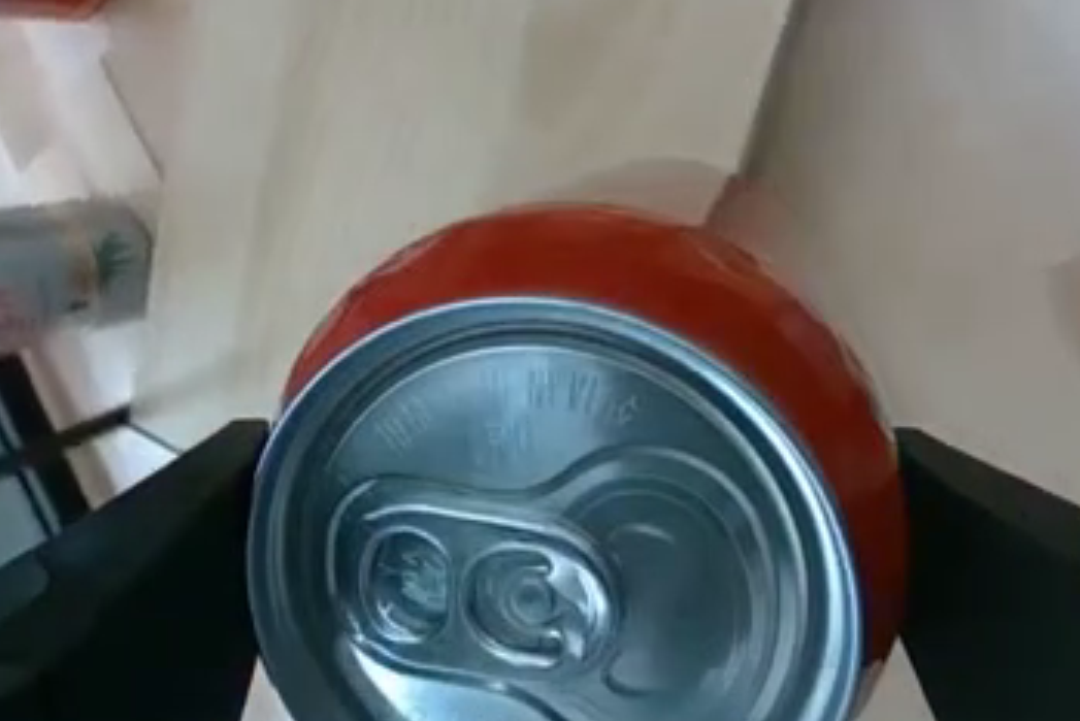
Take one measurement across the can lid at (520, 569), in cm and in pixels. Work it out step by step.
Real size ≈ 5.2 cm
Edges: (252, 569), (852, 569)
Size in pixels = 852 - 252 = 600 px
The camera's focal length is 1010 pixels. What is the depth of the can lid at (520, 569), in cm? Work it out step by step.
Distance = focal length · real size / size in pixels = 1010 · 5.2 / 600 = 8.8 cm
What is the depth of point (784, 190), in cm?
30.9
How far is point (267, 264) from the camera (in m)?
0.348
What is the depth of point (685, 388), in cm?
7.9
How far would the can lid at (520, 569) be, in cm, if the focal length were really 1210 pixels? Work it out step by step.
Distance = focal length · real size / size in pixels = 1210 · 5.2 / 600 = 10.5 cm
